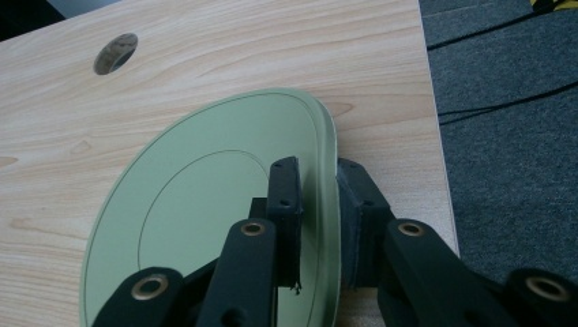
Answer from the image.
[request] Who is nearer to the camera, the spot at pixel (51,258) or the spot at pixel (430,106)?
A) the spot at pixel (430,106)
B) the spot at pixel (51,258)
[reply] A
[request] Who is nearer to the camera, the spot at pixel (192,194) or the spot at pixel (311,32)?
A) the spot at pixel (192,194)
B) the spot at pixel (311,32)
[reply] A
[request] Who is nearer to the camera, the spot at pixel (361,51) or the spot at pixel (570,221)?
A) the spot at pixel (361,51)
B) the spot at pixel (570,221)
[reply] A
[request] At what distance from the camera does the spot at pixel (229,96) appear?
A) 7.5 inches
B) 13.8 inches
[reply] A
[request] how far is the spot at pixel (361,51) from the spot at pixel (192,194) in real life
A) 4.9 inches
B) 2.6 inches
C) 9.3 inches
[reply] A
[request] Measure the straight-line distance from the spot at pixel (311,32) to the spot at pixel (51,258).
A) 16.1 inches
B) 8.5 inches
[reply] B
